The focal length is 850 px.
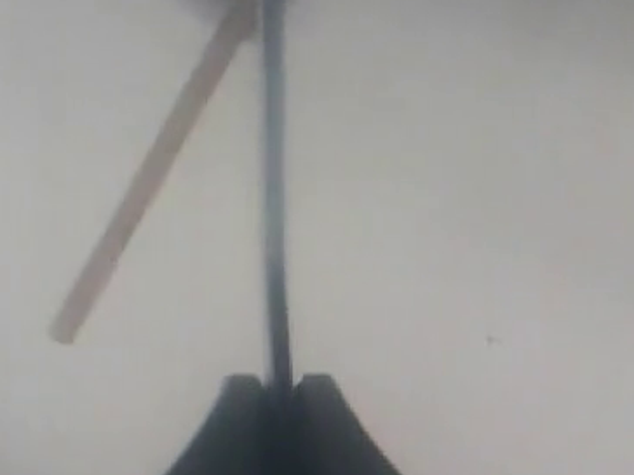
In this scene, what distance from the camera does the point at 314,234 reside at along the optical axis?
33.3cm

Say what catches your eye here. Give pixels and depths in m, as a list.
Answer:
- thin steel utensil (274, 160): 0.326 m

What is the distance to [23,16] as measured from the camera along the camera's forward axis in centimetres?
35.0

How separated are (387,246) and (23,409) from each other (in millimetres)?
279

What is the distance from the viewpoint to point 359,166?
1.014 feet

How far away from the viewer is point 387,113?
0.29 m

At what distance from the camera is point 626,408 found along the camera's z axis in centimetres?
30.5

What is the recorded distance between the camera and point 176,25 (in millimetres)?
318

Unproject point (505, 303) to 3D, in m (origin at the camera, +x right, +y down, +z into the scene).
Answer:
(0.067, 0.023, 0.307)

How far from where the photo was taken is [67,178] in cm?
38.5

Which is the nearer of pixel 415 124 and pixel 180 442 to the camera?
pixel 415 124

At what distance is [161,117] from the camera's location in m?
0.34

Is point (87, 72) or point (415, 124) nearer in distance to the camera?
point (415, 124)

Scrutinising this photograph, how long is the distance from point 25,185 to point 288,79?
162mm

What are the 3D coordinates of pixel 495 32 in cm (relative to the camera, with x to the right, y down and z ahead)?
(5.4, -6.2, 26.3)

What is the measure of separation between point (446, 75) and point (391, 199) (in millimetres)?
52

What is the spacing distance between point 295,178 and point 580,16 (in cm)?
12.0

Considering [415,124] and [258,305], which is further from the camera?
[258,305]
